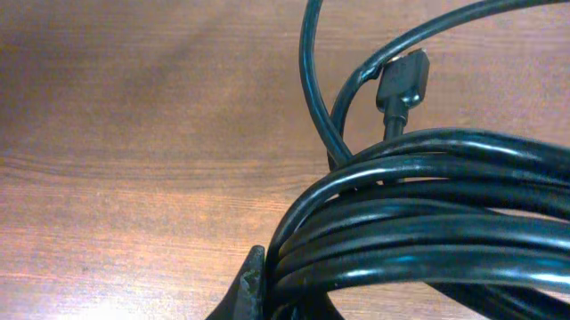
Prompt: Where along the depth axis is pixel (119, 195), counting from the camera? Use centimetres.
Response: 31.3 cm

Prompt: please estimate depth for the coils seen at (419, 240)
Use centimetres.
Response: 5.3 cm

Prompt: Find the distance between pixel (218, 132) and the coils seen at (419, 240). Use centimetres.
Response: 29.0 cm

